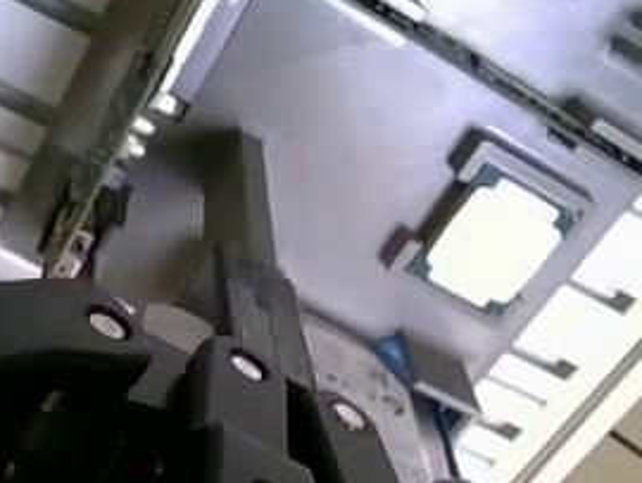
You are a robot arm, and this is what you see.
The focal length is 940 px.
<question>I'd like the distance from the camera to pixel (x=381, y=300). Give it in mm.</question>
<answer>402mm</answer>
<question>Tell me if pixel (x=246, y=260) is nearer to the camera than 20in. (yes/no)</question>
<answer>yes</answer>
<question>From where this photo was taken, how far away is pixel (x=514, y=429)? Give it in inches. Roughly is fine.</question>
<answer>18in</answer>
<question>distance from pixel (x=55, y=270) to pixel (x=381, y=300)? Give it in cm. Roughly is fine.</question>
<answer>15cm</answer>
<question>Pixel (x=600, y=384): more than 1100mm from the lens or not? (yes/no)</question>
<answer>no</answer>
